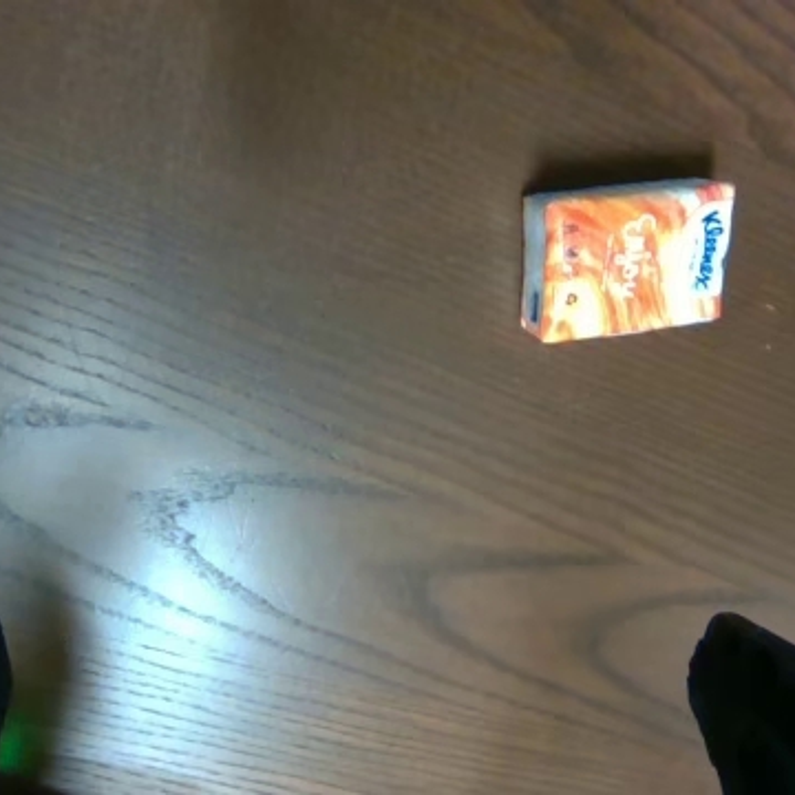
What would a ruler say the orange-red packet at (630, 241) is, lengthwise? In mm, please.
76 mm.
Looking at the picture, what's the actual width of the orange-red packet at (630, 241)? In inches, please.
2.1 in.
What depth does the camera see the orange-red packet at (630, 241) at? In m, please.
0.257 m.
